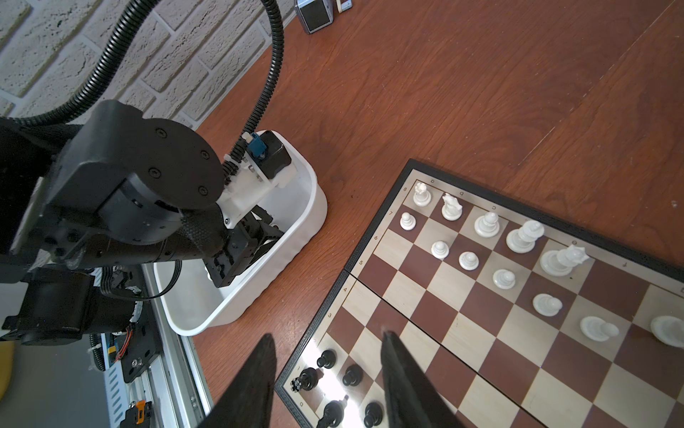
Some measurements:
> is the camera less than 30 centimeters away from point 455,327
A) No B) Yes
B
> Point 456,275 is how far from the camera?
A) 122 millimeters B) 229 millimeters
B
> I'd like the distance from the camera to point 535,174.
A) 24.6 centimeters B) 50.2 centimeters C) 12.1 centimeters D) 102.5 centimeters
A
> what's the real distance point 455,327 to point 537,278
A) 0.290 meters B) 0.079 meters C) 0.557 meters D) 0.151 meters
B
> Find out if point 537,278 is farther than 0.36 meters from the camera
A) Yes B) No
B
